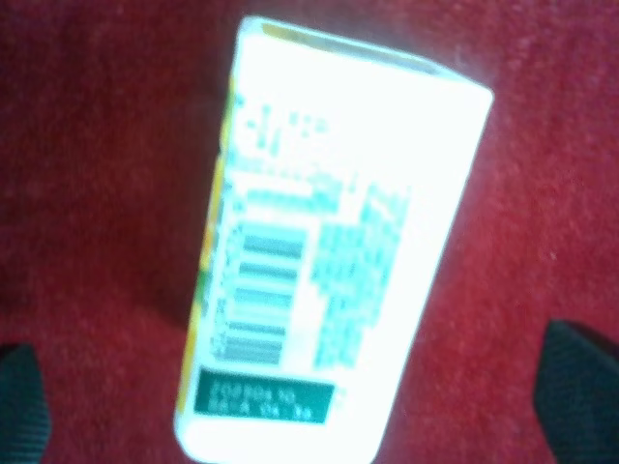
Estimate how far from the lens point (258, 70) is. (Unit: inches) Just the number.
3.4
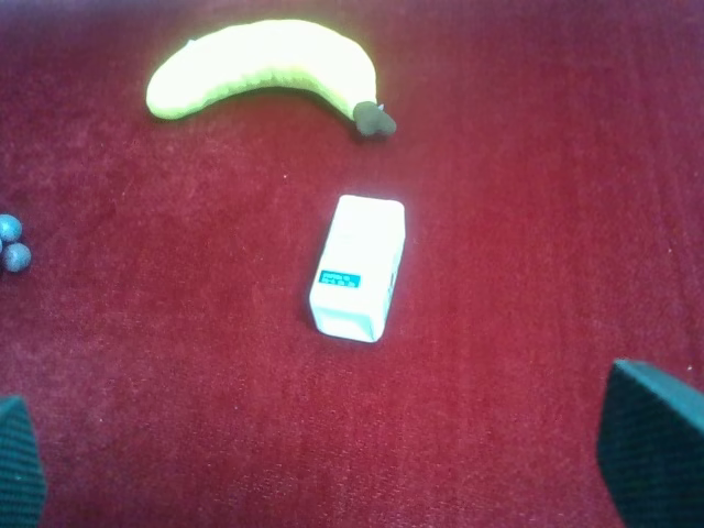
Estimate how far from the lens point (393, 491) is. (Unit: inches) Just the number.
14.2
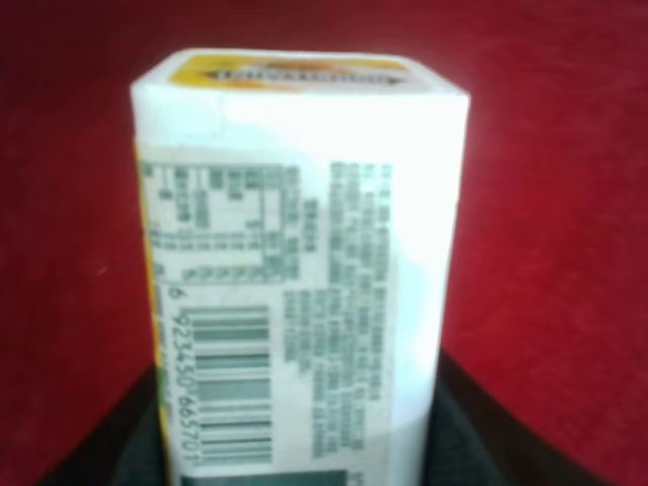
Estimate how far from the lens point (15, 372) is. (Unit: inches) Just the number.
10.0
